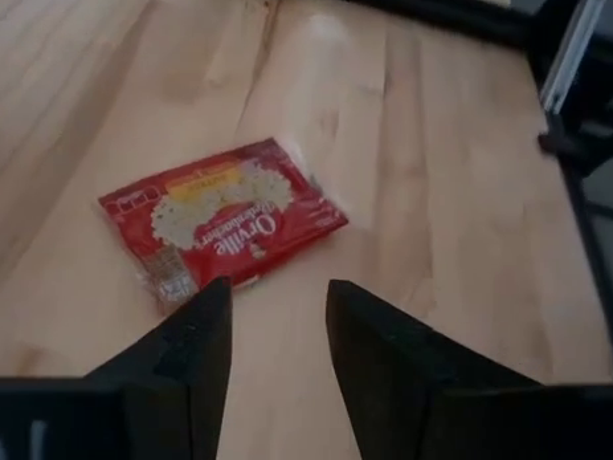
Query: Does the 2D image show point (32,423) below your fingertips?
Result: Yes.
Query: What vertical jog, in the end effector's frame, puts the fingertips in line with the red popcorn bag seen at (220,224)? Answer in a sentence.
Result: In the end effector's frame, the vertical correction needed to align with the red popcorn bag seen at (220,224) is 5.2 cm down.
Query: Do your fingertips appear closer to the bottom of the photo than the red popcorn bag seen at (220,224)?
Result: Yes.
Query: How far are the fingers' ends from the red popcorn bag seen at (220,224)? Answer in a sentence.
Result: Measured at the fingertips, my distance to the red popcorn bag seen at (220,224) is 21.1 cm.
